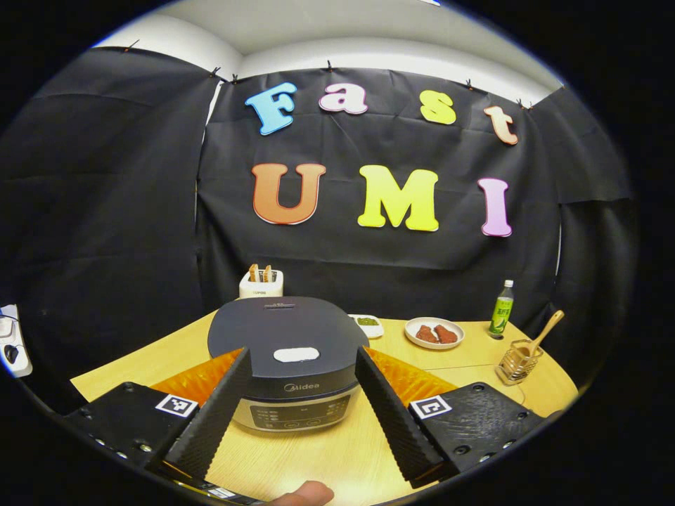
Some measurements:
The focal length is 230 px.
Q1. Tell me the distance from the viewpoint to the spot at pixel <303, 301>. Report lengths in mm. Answer in a sentence.
A1. I'd say 374mm.

Q2. How far back from the lens is the spot at pixel <470, 197>? Report lengths in mm. Tell me briefly.
A2. Around 776mm.

Q3. Estimate, in the real 3D scene, the distance from the spot at pixel <303, 301> to the spot at pixel <361, 111>. Report lengths in mm. Tell me briefly.
A3. Estimated: 896mm.

Q4. Of the spot at pixel <428, 313> and the spot at pixel <256, 319>, which sits deeper in the scene? Answer in a sentence.
A4. I'd go with the spot at pixel <428, 313>.

Q5. How far away does the spot at pixel <130, 296> sit from the point where this was shot? Report lengths in mm. Answer in a sentence.
A5. Its depth is about 549mm.

Q6. how far away is the spot at pixel <150, 159> from the camera in this shot
Report lengths in mm. Tell me briefly.
A6. 554mm, roughly.

